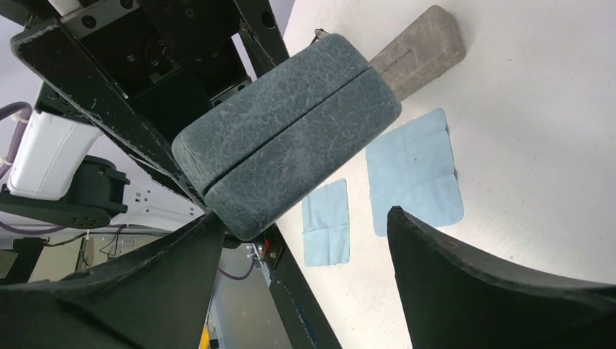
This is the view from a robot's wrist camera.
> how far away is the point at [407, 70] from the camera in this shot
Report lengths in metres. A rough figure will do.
about 0.37 m
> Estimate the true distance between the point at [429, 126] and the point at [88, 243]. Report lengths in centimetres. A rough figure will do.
about 107 cm
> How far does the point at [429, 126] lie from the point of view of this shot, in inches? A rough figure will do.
about 15 in
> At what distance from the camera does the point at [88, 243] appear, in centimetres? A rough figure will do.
about 98 cm
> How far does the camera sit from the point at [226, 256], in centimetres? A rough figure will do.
about 93 cm
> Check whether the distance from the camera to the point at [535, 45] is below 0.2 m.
nope
